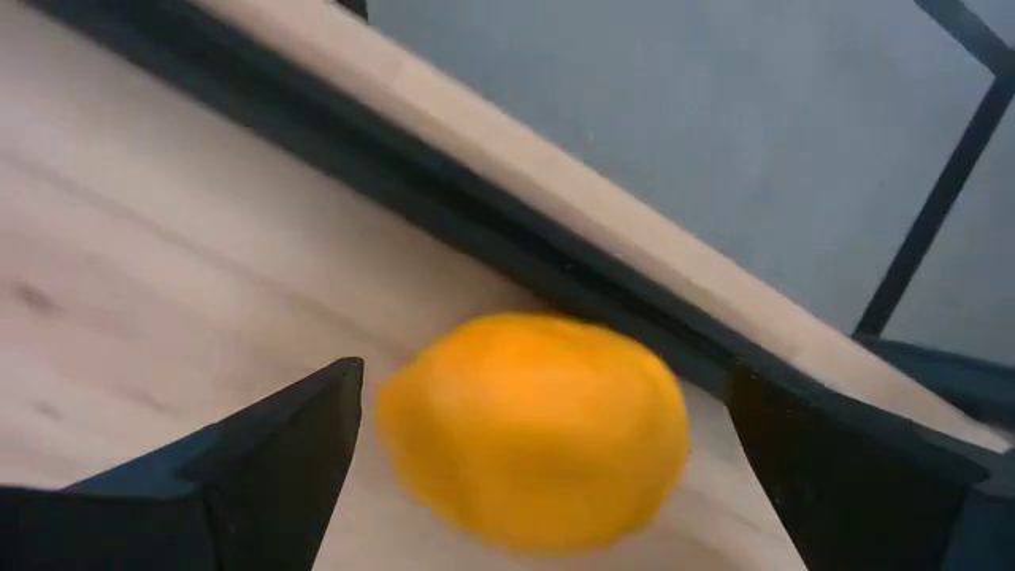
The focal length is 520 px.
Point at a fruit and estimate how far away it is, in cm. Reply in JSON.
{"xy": [538, 429], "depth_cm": 11.3}
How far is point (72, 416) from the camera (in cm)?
14.1
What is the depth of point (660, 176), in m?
0.761
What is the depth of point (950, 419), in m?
0.187
